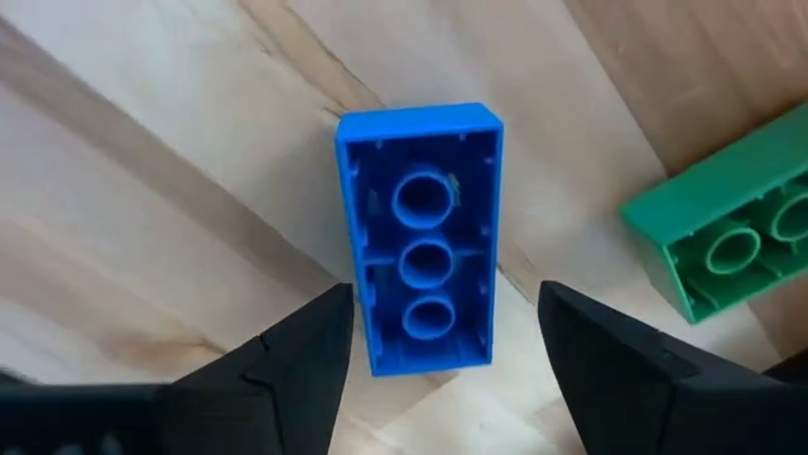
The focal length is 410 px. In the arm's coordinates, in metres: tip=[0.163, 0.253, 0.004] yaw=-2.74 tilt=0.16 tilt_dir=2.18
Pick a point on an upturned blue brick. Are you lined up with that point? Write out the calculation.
Upturned blue brick: at (421, 238)
Spot straight below the gripper: (451, 298)
Offset right in the image ≈ -0.009 m
Offset up in the image ≈ 0.022 m
Image right, in the arm's axes = (cos(yaw), sin(yaw)) = (cos(-2.74), sin(-2.74)) = (-0.920, -0.391)
Image up, in the arm's axes = (-sin(yaw), cos(yaw)) = (0.391, -0.920)
Move = offset right × image right + offset up × image up = -0.009 × (-0.920, -0.391) + 0.022 × (0.391, -0.920) = (0.017, -0.017) m
Goal = tip + move = (0.163, 0.253) + (0.017, -0.017) = (0.180, 0.236) m
Distance to move = √(0.017² + (-0.017)²) = 0.024 m
Lined up (within 0.02 m)? 0.024 ≥ 0.02, so no
